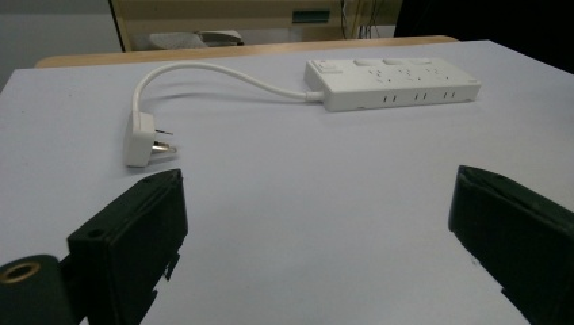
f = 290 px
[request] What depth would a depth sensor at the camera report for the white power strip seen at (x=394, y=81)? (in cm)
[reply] 35.2
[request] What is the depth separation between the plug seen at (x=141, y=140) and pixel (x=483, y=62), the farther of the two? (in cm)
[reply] 28.4
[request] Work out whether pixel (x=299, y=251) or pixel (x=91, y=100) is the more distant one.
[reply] pixel (x=91, y=100)
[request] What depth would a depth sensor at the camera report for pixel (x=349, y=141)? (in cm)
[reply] 29.3
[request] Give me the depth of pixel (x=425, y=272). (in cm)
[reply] 18.8
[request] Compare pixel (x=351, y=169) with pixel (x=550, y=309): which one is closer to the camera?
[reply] pixel (x=550, y=309)
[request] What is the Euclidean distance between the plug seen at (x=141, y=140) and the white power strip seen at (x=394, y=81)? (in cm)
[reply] 28.4
